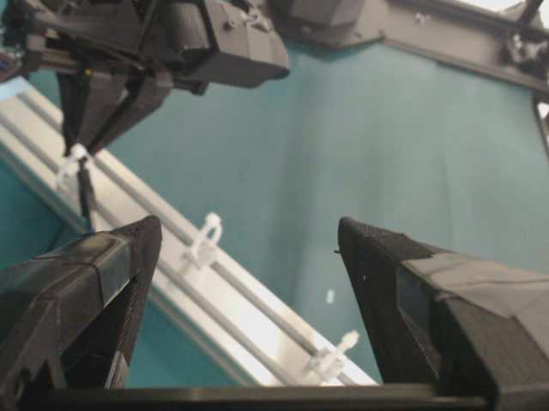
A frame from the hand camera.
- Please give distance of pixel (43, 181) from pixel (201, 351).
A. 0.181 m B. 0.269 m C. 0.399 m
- A. 0.181 m
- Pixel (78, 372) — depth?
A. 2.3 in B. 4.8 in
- B. 4.8 in
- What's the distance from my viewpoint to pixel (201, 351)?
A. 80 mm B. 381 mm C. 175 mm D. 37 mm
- B. 381 mm
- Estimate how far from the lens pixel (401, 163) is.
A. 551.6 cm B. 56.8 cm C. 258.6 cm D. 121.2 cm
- B. 56.8 cm
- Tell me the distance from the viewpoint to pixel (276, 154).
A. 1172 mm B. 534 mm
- B. 534 mm
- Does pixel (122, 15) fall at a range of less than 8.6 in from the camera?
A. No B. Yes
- A. No
